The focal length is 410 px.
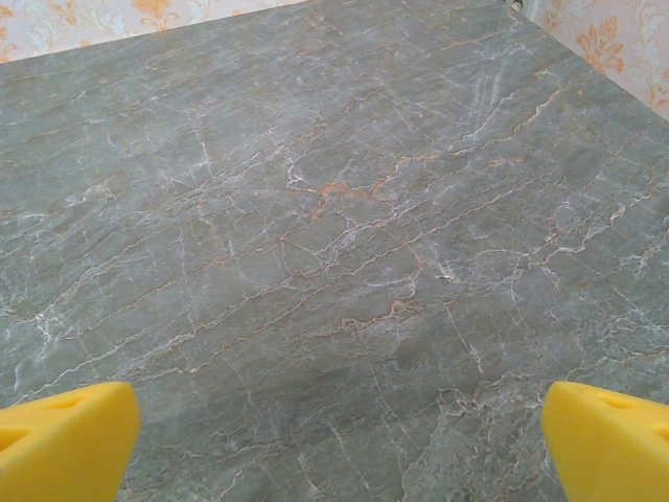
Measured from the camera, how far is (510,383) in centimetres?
15.6

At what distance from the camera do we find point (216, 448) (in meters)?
0.150

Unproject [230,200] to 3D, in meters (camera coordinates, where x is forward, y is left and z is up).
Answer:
(0.230, 0.061, 0.027)

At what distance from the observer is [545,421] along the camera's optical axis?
0.094 m

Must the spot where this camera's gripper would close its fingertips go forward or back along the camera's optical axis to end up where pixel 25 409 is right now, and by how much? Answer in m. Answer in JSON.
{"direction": "back", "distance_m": 0.018}

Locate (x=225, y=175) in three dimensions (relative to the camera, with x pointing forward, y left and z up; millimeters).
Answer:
(244, 68, 43)

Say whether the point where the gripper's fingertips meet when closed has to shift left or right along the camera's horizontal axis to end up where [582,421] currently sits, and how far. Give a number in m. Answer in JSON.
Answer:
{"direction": "right", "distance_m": 0.047}

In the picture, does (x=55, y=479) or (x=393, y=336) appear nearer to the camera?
(x=55, y=479)

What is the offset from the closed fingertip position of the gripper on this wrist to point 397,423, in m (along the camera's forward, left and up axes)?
(0.057, -0.021, -0.029)

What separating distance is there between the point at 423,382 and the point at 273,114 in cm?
20.3

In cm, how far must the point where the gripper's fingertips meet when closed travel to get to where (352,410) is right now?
6.6

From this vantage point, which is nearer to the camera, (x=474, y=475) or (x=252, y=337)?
(x=474, y=475)

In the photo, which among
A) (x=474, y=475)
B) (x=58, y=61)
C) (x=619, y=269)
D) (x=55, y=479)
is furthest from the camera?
(x=58, y=61)

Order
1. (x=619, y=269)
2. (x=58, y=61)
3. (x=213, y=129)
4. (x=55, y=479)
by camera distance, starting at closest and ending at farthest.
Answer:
(x=55, y=479), (x=619, y=269), (x=213, y=129), (x=58, y=61)

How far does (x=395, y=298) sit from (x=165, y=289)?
4.30 inches

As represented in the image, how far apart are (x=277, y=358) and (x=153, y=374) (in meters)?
0.053

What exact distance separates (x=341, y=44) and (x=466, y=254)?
0.746 ft

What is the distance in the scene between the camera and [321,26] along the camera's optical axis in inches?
14.06

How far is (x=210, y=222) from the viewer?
0.221m

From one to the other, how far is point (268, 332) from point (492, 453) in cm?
9.8

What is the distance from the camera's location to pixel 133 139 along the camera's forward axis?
0.901ft

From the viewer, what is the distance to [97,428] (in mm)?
79

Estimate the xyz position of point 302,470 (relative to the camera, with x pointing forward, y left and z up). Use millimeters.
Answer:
(143, 13, -78)

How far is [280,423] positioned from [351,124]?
0.185m

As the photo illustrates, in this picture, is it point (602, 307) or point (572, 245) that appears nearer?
point (602, 307)

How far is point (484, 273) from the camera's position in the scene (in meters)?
0.187

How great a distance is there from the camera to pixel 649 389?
0.150m
